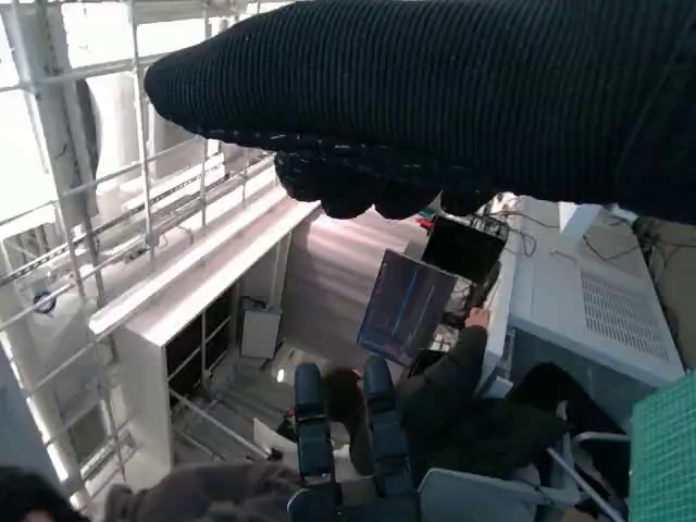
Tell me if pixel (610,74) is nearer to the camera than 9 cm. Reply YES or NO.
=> YES
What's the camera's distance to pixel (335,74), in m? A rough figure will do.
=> 0.07 m
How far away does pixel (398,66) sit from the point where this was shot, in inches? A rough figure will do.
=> 3 in
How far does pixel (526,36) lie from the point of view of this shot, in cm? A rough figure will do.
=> 6 cm
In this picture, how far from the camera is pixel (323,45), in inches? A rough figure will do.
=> 3 in
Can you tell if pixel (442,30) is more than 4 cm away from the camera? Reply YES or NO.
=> YES
